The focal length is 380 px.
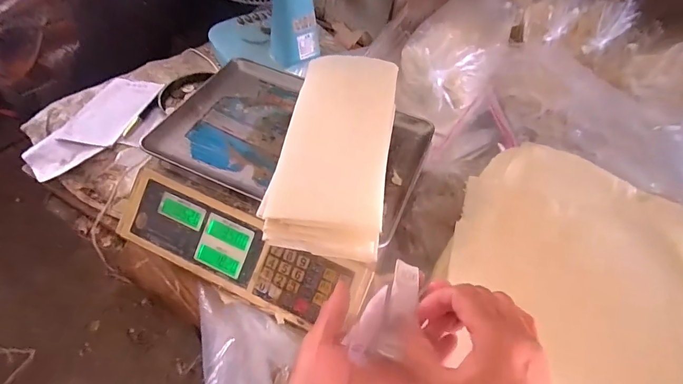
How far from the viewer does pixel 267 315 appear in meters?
0.459

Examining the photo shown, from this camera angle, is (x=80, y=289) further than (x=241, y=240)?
Yes

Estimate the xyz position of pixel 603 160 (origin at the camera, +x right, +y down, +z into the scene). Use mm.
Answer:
(431, -53, 633)

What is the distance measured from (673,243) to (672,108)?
1.096 ft

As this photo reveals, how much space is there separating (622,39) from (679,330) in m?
0.577

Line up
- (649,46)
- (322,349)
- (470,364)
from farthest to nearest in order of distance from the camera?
(649,46), (322,349), (470,364)

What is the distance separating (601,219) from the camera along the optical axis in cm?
53.0

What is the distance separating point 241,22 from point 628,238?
786 millimetres

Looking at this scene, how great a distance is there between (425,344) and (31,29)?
1471 millimetres

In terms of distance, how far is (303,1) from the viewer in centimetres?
65.4

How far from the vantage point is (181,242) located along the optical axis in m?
0.485

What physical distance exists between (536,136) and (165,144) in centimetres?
61.2

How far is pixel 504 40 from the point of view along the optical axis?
0.790 meters

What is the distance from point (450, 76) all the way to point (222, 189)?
44.4 centimetres

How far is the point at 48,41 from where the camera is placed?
1226 mm

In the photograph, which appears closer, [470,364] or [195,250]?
[470,364]

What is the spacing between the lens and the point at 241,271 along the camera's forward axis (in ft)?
1.548

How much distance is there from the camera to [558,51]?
81.9cm

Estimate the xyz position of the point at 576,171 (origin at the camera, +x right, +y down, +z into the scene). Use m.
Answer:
(0.351, -0.031, 0.574)

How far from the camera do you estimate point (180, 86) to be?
721 millimetres

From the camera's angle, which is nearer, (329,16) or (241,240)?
(241,240)

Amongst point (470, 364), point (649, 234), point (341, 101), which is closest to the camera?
point (470, 364)

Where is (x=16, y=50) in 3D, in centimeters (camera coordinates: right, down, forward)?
(-99.2, -43.1, 117.1)
